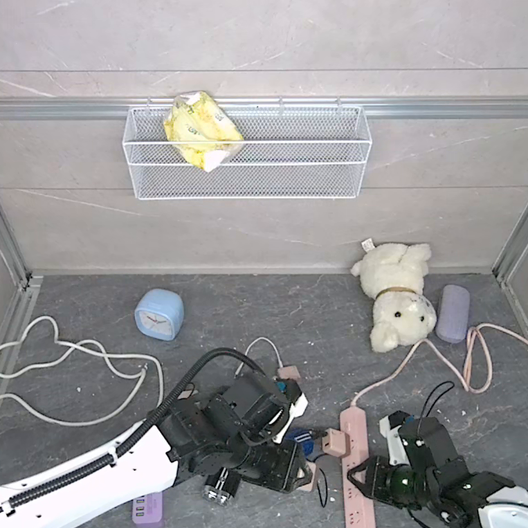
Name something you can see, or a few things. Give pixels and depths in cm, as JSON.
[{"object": "lavender oval case", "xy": [453, 324], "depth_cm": 109.3}, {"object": "white wire mesh basket", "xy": [285, 154], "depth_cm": 90.8}, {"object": "yellow wet wipes pack", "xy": [196, 122], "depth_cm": 88.2}, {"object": "cream teddy bear", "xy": [403, 312], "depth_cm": 104.9}]
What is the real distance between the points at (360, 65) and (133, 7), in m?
0.39
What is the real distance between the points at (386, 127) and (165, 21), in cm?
45.5
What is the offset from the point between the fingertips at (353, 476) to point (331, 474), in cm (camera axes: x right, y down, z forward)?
-3.2, 0.6, 3.1
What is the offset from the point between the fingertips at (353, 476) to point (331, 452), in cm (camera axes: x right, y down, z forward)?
-3.6, -3.9, 0.9
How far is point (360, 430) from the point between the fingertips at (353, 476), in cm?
8.5
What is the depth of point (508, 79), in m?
0.92
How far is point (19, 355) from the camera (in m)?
1.09
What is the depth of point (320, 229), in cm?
118.5
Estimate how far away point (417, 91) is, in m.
0.93
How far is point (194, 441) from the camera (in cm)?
52.6
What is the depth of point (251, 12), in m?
0.82
